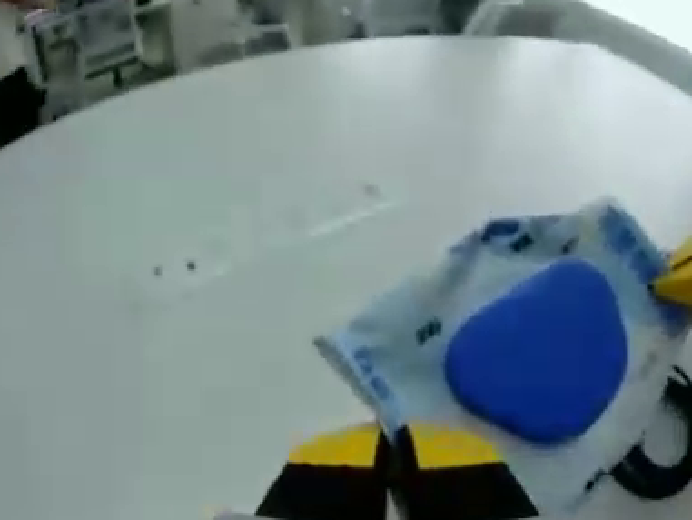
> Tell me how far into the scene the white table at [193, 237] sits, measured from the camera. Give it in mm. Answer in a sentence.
Looking through the camera, the white table at [193, 237] is about 358 millimetres away.
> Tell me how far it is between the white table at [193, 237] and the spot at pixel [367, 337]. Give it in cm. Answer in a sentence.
The vector from the white table at [193, 237] to the spot at pixel [367, 337] has a length of 27.4 centimetres.
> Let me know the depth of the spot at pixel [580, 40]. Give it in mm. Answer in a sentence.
The estimated depth of the spot at pixel [580, 40] from the camera is 1763 millimetres.
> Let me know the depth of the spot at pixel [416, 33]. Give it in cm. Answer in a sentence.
The estimated depth of the spot at pixel [416, 33] from the camera is 212.2 centimetres.
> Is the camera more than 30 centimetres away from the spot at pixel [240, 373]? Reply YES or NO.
NO
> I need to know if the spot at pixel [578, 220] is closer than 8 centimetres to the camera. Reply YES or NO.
NO
